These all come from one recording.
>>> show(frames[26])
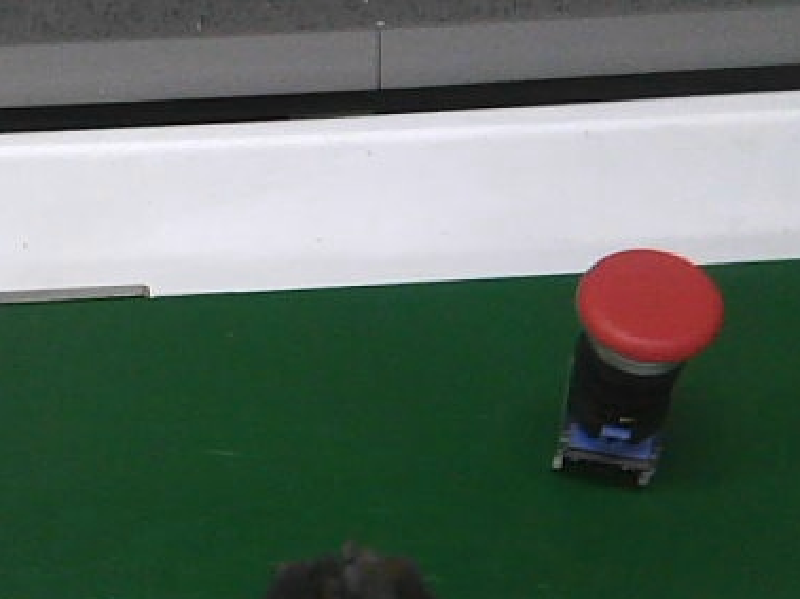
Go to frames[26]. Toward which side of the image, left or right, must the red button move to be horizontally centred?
left
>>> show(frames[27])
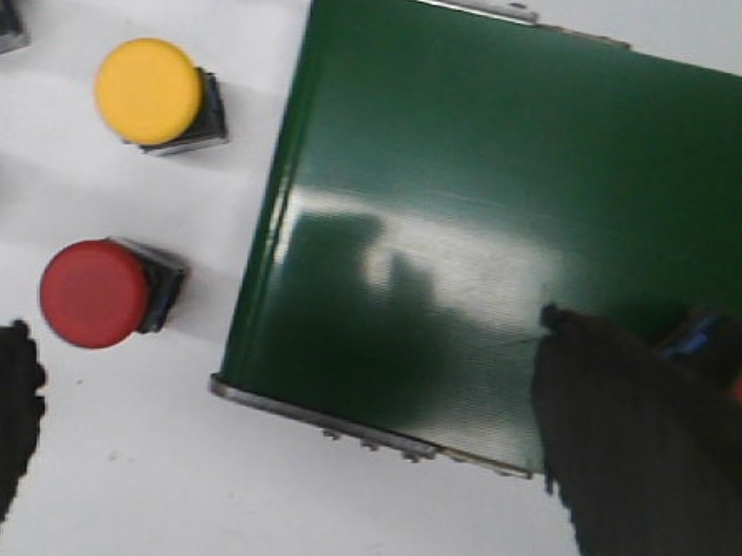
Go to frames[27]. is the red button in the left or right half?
left
